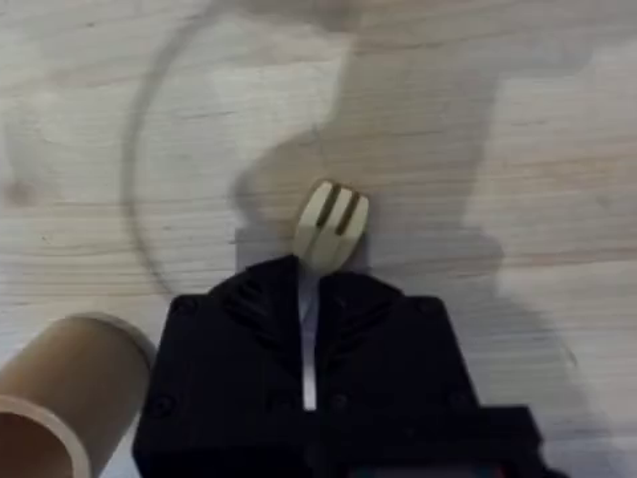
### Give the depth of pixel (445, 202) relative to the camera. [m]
~0.195 meters.

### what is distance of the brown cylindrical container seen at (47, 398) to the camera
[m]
~0.173 meters.

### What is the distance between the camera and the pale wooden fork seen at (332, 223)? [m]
~0.205 meters.

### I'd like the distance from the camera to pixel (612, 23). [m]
~0.172 meters.

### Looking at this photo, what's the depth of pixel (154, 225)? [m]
~0.204 meters.

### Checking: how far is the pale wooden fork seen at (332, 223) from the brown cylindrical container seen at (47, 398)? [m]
~0.126 meters.

